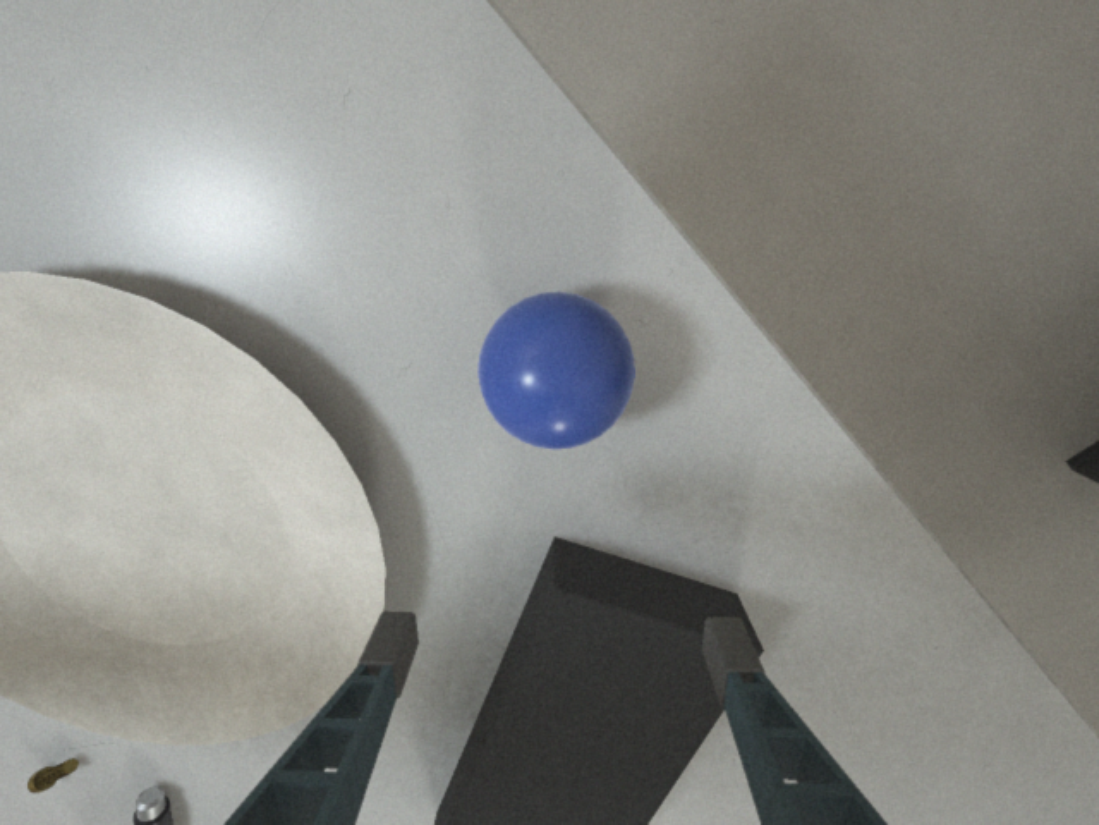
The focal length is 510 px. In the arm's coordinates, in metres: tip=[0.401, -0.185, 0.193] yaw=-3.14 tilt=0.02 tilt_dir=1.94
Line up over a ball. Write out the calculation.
Ball: pixel (557, 370)
Where the gripper would land: (559, 466)
Offset right in the image ≈ -0.002 m
Offset up in the image ≈ 0.062 m
Image right, in the arm's axes = (cos(yaw), sin(yaw)) = (cos(-3.14), sin(-3.14)) = (-1.000, -0.002)
Image up, in the arm's axes = (-sin(yaw), cos(yaw)) = (0.002, -1.000)
Move = offset right × image right + offset up × image up = -0.002 × (-1.000, -0.002) + 0.062 × (0.002, -1.000) = (0.002, -0.062) m
New position = tip + move = (0.401, -0.185) + (0.002, -0.062) = (0.403, -0.247) m
Distance to move = √(0.002² + (-0.062)²) = 0.062 m
Lined up to begin with (within 0.02 m)? 0.062 ≥ 0.02, so no
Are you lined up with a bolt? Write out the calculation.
Bolt: pixel (50, 776)
Where the gripper would land: (559, 466)
Offset right in the image ≈ -0.297 m
Offset up in the image ≈ -0.201 m
Image right, in the arm's axes = (cos(yaw), sin(yaw)) = (cos(-3.14), sin(-3.14)) = (-1.000, -0.002)
Image up, in the arm's axes = (-sin(yaw), cos(yaw)) = (0.002, -1.000)
Move = offset right × image right + offset up × image up = -0.297 × (-1.000, -0.002) + (-0.201) × (0.002, -1.000) = (0.297, 0.202) m
New position = tip + move = (0.401, -0.185) + (0.297, 0.202) = (0.698, 0.017) m
Distance to move = √(0.297² + 0.202²) = 0.359 m
Lined up (within 0.02 m)? 0.359 ≥ 0.02, so no
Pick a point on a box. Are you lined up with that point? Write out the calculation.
Box: pixel (593, 696)
Where the gripper would land: (559, 466)
Offset right in the image ≈ 0.016 m
Offset up in the image ≈ -0.097 m
Image right, in the arm's axes = (cos(yaw), sin(yaw)) = (cos(-3.14), sin(-3.14)) = (-1.000, -0.002)
Image up, in the arm's axes = (-sin(yaw), cos(yaw)) = (0.002, -1.000)
Move = offset right × image right + offset up × image up = 0.016 × (-1.000, -0.002) + (-0.097) × (0.002, -1.000) = (-0.016, 0.097) m
New position = tip + move = (0.401, -0.185) + (-0.016, 0.097) = (0.385, -0.088) m
Distance to move = √((-0.016)² + 0.097²) = 0.098 m
Lined up (within 0.02 m)? 0.098 ≥ 0.02, so no
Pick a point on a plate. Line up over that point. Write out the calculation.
Plate: pixel (169, 526)
Where the gripper would land: (559, 466)
Offset right in the image ≈ -0.185 m
Offset up in the image ≈ -0.032 m
Image right, in the arm's axes = (cos(yaw), sin(yaw)) = (cos(-3.14), sin(-3.14)) = (-1.000, -0.002)
Image up, in the arm's axes = (-sin(yaw), cos(yaw)) = (0.002, -1.000)
Move = offset right × image right + offset up × image up = -0.185 × (-1.000, -0.002) + (-0.032) × (0.002, -1.000) = (0.185, 0.032) m
New position = tip + move = (0.401, -0.185) + (0.185, 0.032) = (0.586, -0.153) m
Distance to move = √(0.185² + 0.032²) = 0.188 m
Lined up to begin with (within 0.02 m)? 0.188 ≥ 0.02, so no
